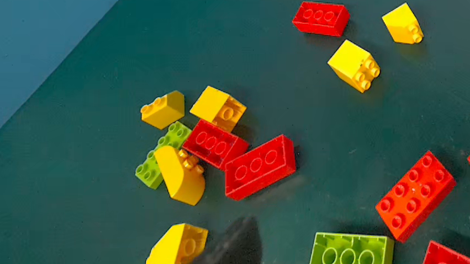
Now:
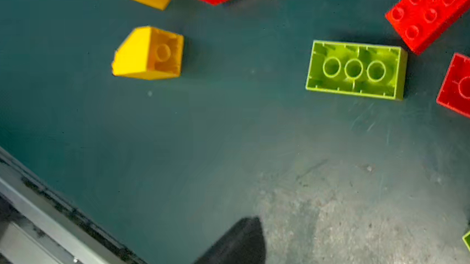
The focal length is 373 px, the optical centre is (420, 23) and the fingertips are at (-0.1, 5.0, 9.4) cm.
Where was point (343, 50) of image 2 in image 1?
[340, 241]
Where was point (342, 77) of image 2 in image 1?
out of view
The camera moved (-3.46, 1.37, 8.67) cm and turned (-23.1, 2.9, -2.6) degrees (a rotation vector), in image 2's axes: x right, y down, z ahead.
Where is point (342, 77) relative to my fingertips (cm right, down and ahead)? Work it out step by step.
Match in image 1: out of view, so can't triangulate
Depth ~ 26.1 cm
Right of the camera ~ -5.5 cm
Down from the camera ~ 3.6 cm
From the fingertips = (right, down, depth) - fingertips = (-5.5, 3.6, 26.1) - (-0.1, 5.0, 9.4) = (-5.4, -1.4, 16.7) cm
If I closed now, would that point be between the fingertips? no
